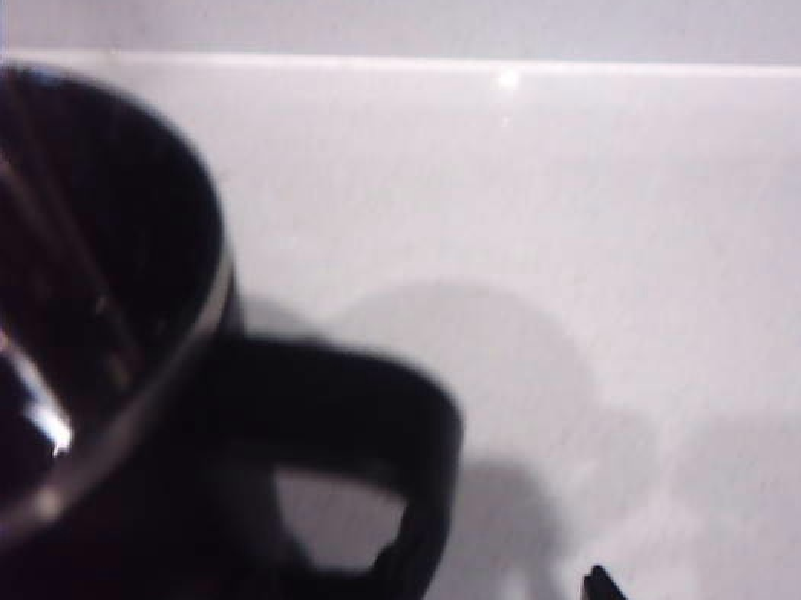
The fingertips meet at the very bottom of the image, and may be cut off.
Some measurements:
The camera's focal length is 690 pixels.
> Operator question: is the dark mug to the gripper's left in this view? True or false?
true
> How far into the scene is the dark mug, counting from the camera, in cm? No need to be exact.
The depth at the dark mug is 8 centimetres.
